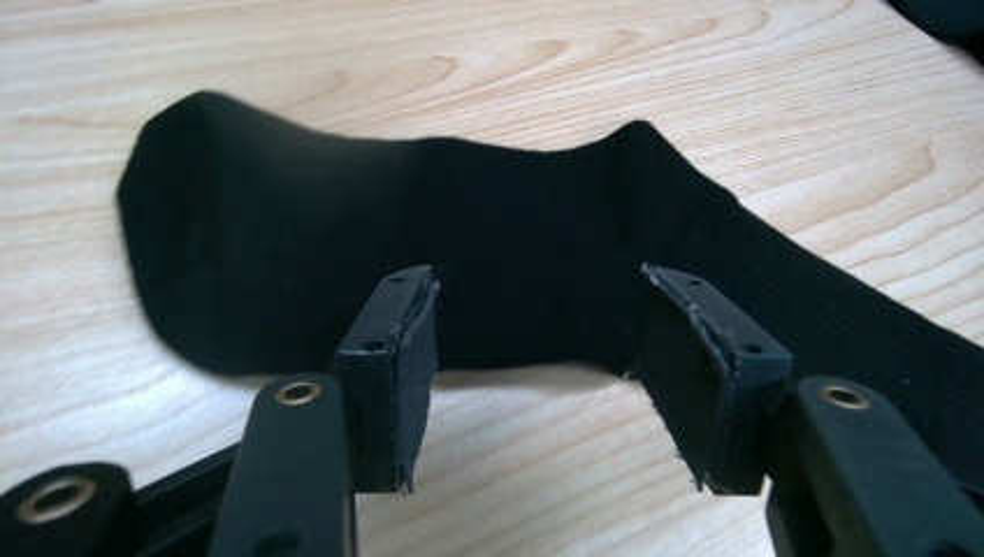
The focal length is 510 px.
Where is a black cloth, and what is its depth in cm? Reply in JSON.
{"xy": [277, 214], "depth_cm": 14.2}
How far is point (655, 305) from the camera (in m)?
0.096
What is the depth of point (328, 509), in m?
0.049
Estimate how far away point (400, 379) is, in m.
0.075
